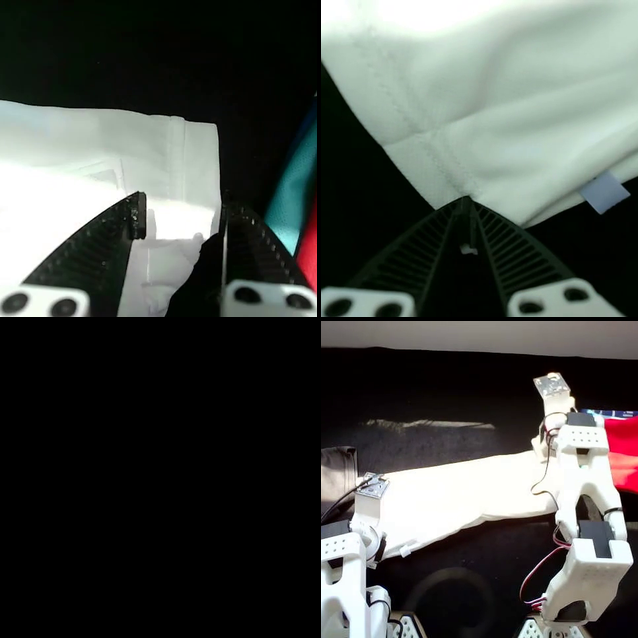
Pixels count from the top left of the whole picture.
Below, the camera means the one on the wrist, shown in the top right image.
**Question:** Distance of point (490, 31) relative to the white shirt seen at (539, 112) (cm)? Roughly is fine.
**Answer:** 4

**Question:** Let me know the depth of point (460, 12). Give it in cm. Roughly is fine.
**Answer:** 12

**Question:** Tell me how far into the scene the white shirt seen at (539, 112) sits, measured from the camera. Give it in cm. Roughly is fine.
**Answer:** 14

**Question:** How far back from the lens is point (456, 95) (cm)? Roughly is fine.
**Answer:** 13

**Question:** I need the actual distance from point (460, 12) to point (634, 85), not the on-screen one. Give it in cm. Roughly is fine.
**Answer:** 8

